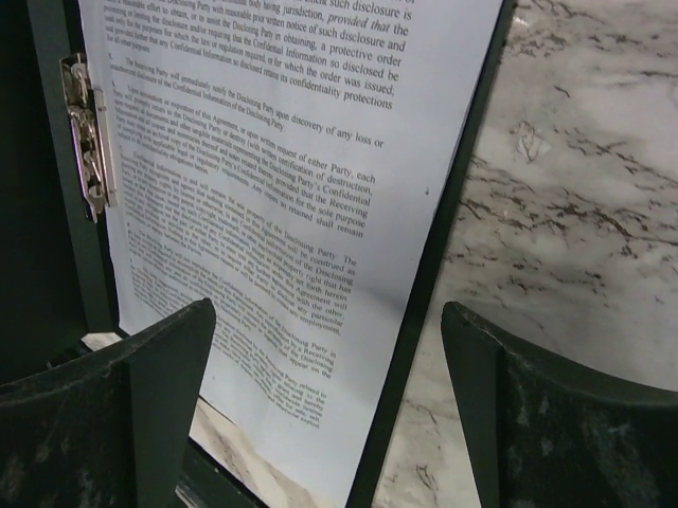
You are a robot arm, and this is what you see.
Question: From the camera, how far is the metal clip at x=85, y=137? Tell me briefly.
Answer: Its depth is about 244 mm.

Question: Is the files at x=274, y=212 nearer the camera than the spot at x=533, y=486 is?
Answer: no

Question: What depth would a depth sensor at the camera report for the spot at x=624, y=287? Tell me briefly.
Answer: It's 118 mm away.

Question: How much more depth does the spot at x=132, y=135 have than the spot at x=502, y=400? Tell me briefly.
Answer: by 136 mm

